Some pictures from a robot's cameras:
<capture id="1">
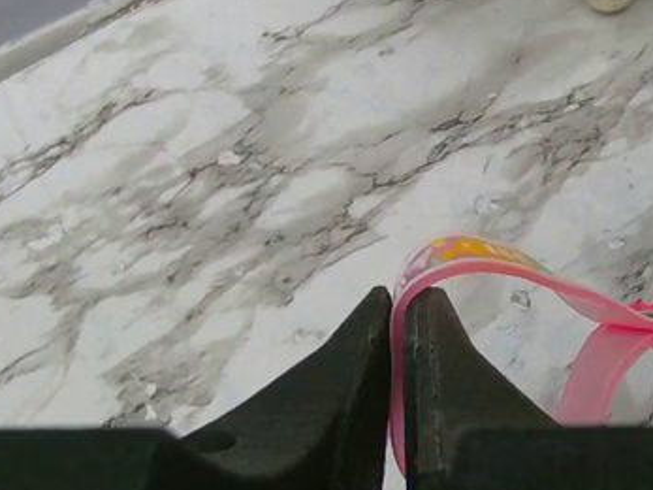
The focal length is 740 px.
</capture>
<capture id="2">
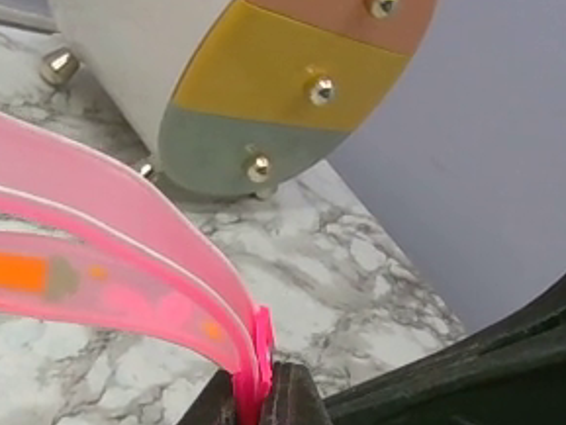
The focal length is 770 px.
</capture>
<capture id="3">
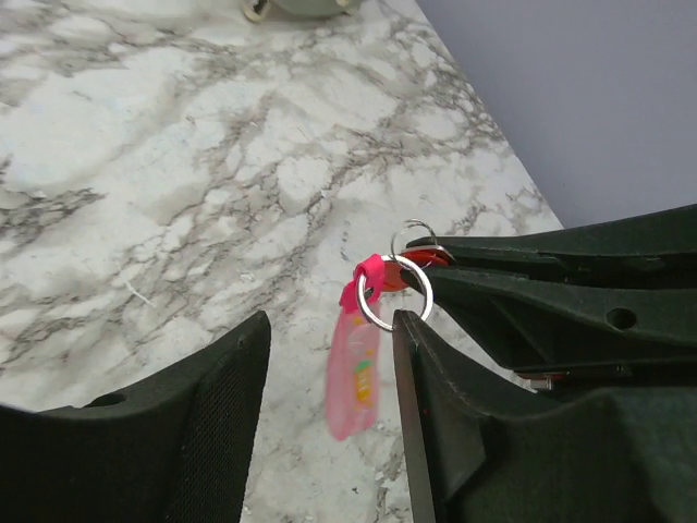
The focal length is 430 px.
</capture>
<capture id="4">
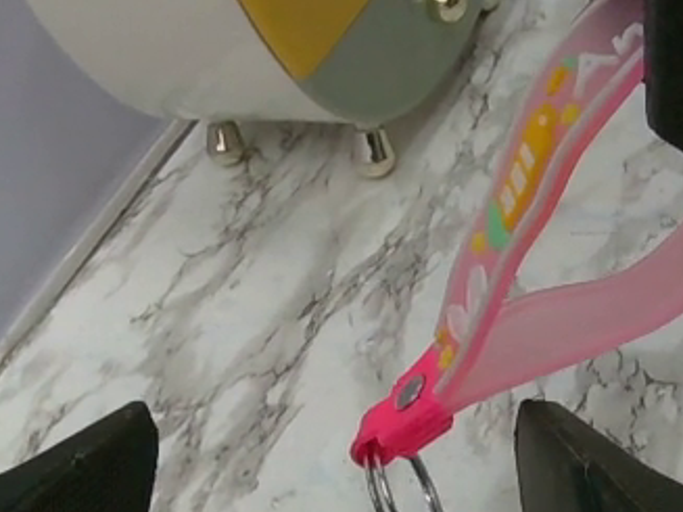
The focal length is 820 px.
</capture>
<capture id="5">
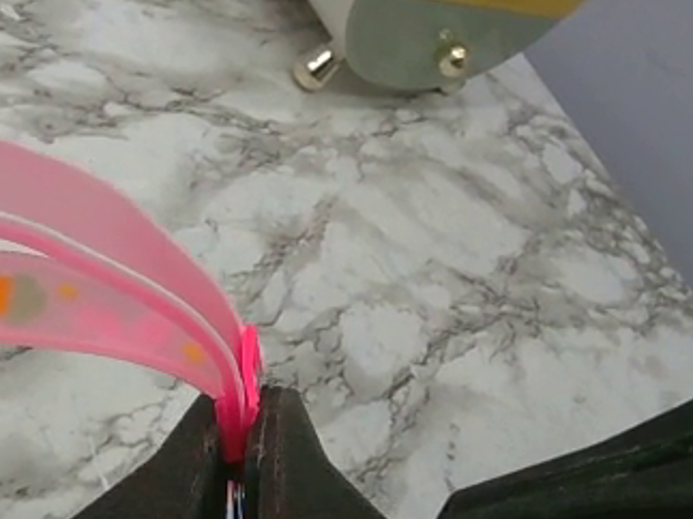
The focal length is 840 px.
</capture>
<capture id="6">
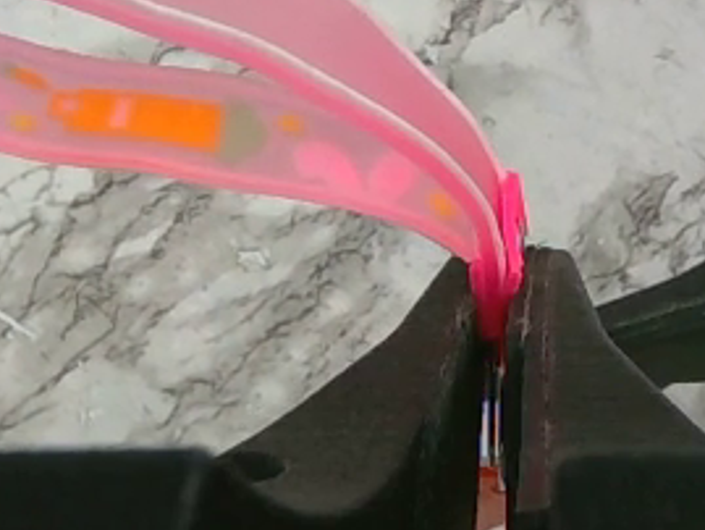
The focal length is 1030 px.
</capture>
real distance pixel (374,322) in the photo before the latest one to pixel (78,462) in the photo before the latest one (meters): 0.194
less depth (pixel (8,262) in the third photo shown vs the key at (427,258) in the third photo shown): key at (427,258) in the third photo shown
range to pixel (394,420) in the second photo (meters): 0.170
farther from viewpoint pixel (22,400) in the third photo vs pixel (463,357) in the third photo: pixel (22,400) in the third photo
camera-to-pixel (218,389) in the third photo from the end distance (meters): 0.425
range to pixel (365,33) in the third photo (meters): 0.547
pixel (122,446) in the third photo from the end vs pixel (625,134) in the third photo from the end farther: pixel (625,134) in the third photo from the end
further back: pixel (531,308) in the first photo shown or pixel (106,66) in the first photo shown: pixel (106,66) in the first photo shown
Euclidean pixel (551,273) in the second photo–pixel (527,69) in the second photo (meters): 0.201
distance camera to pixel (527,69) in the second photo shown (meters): 0.764
